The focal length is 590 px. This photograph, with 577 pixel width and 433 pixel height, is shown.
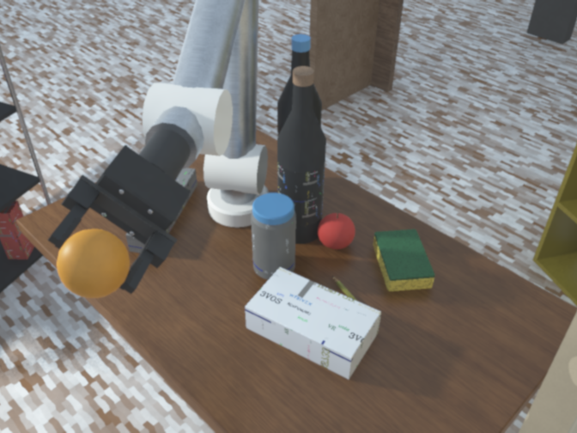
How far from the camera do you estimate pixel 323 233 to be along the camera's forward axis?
971 millimetres

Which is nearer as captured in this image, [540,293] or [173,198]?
[173,198]

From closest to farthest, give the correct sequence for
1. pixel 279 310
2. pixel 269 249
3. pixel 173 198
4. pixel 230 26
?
pixel 173 198, pixel 230 26, pixel 279 310, pixel 269 249

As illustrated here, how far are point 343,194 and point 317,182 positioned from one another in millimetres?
188

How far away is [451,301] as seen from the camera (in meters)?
0.911

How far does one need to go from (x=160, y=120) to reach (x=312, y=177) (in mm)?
302

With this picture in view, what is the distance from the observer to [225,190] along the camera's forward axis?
1.019 meters

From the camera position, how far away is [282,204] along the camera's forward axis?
87.9cm

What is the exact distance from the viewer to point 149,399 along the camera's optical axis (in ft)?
5.348

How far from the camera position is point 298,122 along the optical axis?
876 millimetres

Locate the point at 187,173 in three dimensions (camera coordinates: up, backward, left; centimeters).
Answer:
(7.9, -109.7, 18.7)

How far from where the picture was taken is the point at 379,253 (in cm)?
96.0

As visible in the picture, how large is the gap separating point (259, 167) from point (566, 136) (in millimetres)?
2147

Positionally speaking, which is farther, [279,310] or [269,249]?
[269,249]

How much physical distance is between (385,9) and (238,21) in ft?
7.017

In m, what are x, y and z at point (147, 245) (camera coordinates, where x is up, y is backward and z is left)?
(-0.028, -0.584, 0.140)

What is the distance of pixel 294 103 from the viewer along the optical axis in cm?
86.8
